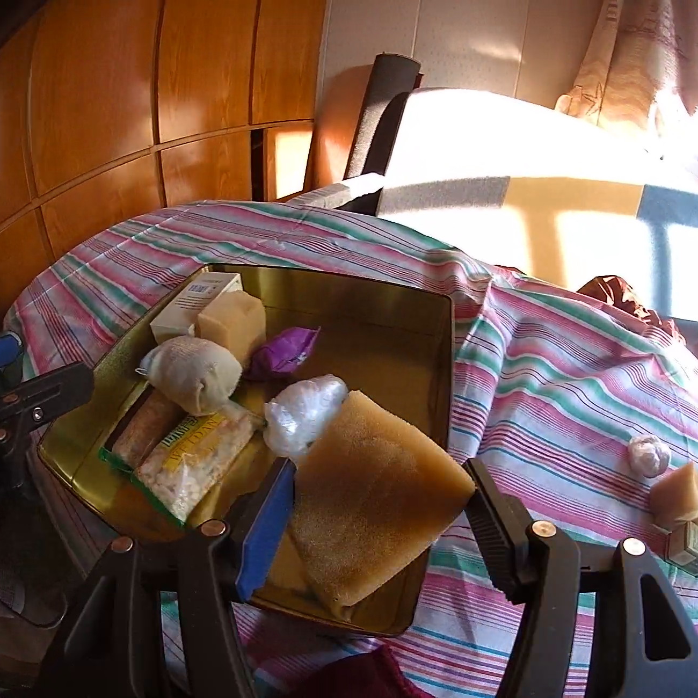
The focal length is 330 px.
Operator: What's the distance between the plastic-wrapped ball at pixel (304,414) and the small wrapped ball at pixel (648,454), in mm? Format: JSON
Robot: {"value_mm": 300}
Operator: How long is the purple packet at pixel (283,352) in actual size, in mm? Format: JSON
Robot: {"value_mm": 63}
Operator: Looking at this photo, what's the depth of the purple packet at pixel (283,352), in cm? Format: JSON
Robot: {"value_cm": 25}
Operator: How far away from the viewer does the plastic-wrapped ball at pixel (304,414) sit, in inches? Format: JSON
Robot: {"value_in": 9}
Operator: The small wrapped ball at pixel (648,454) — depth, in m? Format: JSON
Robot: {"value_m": 0.22}
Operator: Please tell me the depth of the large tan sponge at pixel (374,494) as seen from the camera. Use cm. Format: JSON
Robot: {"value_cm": 11}
